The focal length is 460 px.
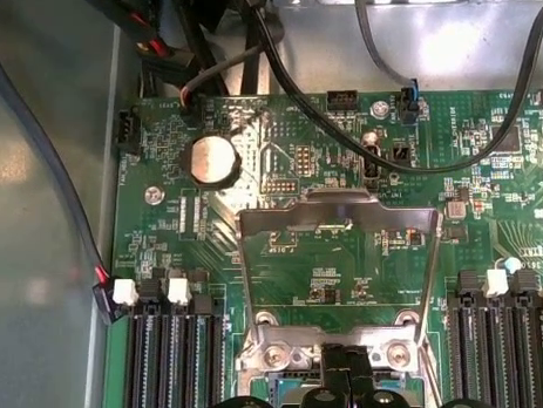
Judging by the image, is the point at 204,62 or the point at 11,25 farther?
the point at 204,62

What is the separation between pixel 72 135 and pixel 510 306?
0.171 meters

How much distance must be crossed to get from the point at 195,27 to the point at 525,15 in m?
0.156

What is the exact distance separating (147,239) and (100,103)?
0.057 meters

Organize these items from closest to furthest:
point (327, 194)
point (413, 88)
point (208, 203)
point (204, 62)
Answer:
point (327, 194), point (413, 88), point (208, 203), point (204, 62)

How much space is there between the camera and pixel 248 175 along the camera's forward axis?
19.4cm

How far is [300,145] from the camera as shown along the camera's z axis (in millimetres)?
195

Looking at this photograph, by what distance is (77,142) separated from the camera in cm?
17.3

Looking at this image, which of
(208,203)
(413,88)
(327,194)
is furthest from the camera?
(208,203)

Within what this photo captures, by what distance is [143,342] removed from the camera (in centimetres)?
17.9

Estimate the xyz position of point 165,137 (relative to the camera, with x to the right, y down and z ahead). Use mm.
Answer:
(-44, -28, 202)

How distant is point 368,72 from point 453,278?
0.103 metres

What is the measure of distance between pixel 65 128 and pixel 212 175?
0.055 meters

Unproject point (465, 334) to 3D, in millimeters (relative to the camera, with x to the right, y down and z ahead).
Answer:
(73, 49, 166)

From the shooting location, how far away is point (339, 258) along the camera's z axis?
182 millimetres

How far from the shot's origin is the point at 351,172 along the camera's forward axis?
18.9 cm

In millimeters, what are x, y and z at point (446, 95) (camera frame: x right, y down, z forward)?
(74, -46, 192)

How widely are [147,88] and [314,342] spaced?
0.452 ft

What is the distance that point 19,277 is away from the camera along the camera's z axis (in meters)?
0.139

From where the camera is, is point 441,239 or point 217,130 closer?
point 441,239

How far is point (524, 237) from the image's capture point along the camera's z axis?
0.175m

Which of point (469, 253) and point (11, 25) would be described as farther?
point (469, 253)

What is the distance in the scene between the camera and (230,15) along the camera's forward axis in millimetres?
232
